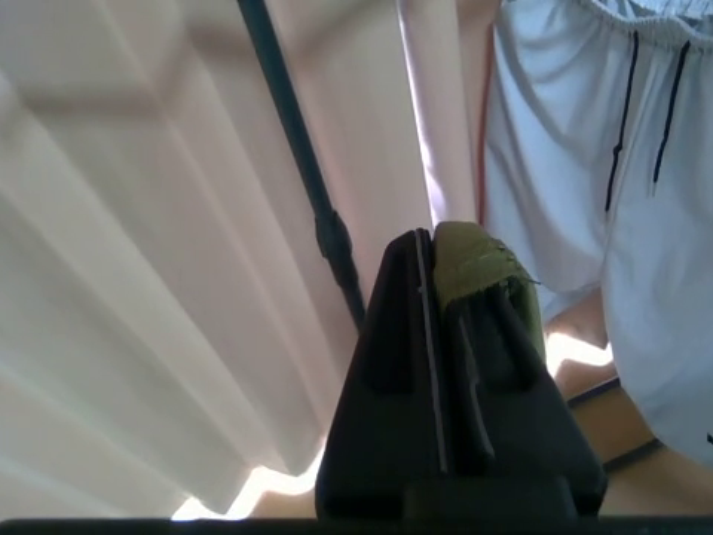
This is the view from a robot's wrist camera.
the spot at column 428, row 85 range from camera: 590 mm
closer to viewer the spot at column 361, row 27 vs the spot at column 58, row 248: the spot at column 361, row 27
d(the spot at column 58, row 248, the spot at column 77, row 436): 379 mm
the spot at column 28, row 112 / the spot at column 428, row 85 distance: 430 mm
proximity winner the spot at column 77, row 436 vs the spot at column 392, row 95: the spot at column 392, row 95
